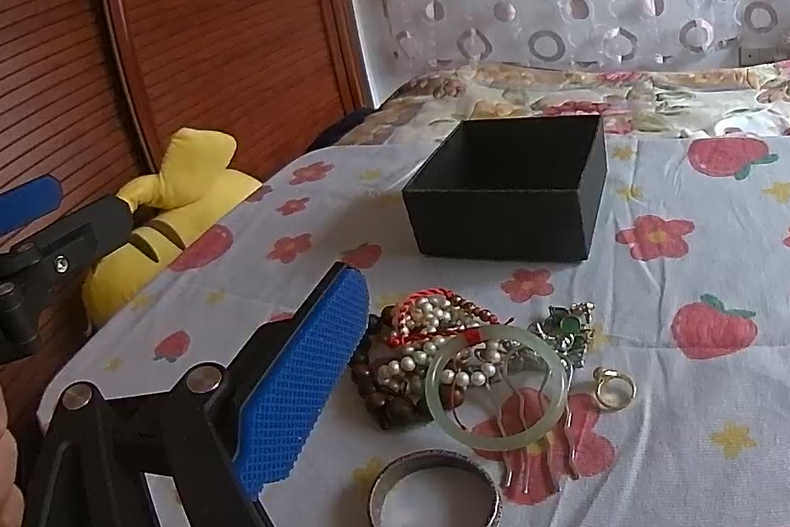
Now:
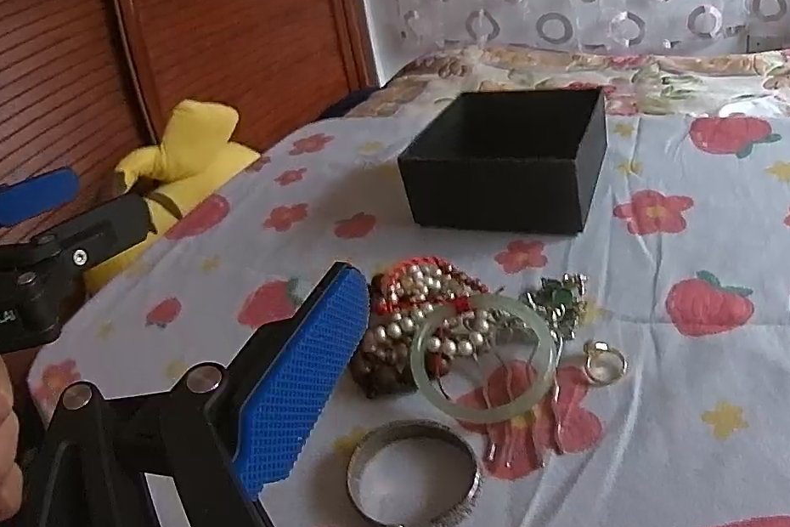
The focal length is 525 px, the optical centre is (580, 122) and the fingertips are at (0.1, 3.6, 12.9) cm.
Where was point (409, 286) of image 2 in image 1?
[420, 318]
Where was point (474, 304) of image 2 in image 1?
[484, 335]
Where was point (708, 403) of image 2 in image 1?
[716, 424]
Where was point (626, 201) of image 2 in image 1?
[628, 226]
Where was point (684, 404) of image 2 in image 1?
[692, 425]
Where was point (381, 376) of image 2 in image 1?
[396, 407]
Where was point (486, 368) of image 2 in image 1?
[499, 397]
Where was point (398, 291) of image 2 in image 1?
[409, 324]
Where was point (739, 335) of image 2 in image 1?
[744, 356]
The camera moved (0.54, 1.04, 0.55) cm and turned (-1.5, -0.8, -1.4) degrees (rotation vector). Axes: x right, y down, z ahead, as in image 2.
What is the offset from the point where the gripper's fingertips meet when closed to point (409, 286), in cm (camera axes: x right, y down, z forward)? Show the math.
Same point in image 1: (420, 318)
Lens distortion: too large to triangulate
Estimated depth ≈ 27.9 cm
Right of the camera ≈ -9.8 cm
Down from the camera ≈ 9.3 cm
Offset = (right, down, depth) − fingertips = (-9.8, 9.3, 27.9) − (0.1, 3.6, 12.9) = (-9.9, 5.7, 15.0) cm
Between the fingers? no
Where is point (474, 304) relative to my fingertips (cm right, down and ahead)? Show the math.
Same point in image 1: (484, 335)
Lens distortion: too large to triangulate
Estimated depth ≈ 25.8 cm
Right of the camera ≈ -5.5 cm
Down from the camera ≈ 9.5 cm
Offset = (right, down, depth) − fingertips = (-5.5, 9.5, 25.8) − (0.1, 3.6, 12.9) = (-5.6, 5.9, 12.9) cm
Between the fingers? no
